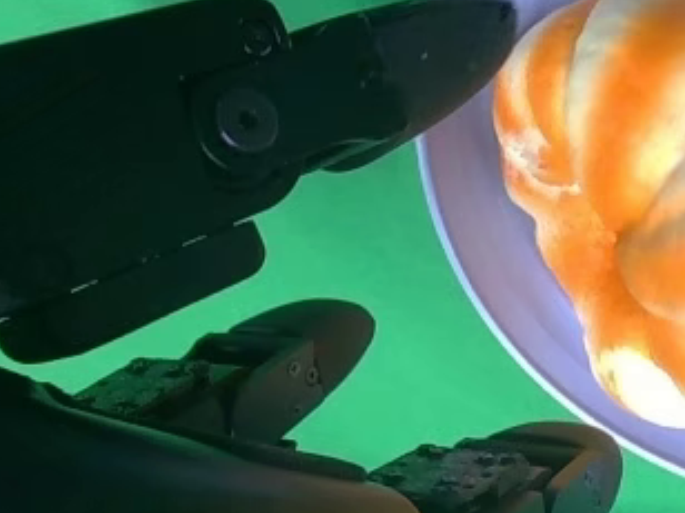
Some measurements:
Depth to the point at (497, 305), please.
A. 0.221 meters B. 0.106 meters
A. 0.221 meters
Depth to the point at (619, 43), please.
A. 0.149 meters B. 0.078 meters
A. 0.149 meters
Depth to the point at (448, 214), please.
A. 0.211 meters B. 0.034 meters C. 0.063 meters D. 0.115 meters
A. 0.211 meters
Depth to the point at (408, 320), please.
A. 0.498 meters B. 0.271 meters C. 0.147 meters
B. 0.271 meters
Depth to the point at (521, 305), please.
A. 0.122 meters B. 0.223 meters
B. 0.223 meters
Depth to the point at (408, 385), please.
A. 0.501 meters B. 1.563 meters C. 0.884 meters D. 0.283 meters
D. 0.283 meters
